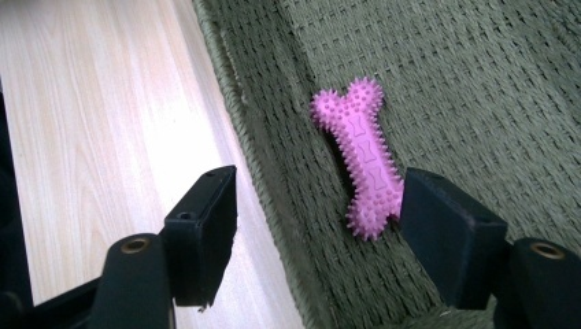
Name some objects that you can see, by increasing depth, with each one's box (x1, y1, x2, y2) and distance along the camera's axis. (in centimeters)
pink bone toy: [311, 78, 403, 240]; 22.1 cm
green woven mat: [193, 0, 581, 328]; 24.0 cm

